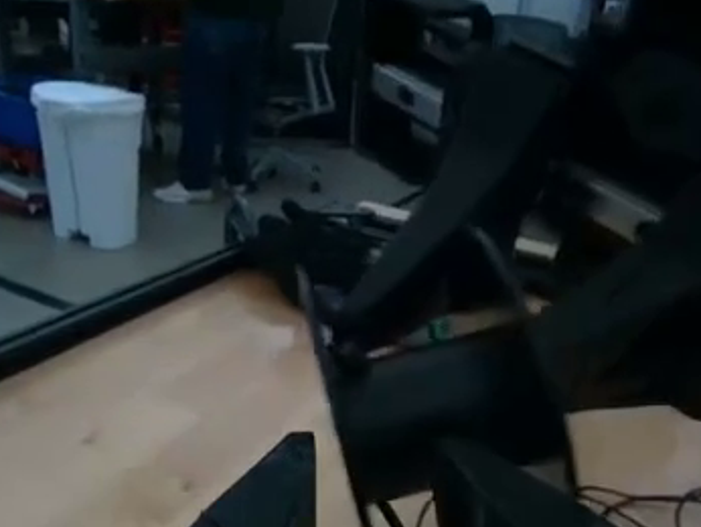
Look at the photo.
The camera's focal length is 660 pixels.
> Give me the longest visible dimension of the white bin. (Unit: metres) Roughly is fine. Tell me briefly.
Along its longest axis, the white bin measures 0.6 m.
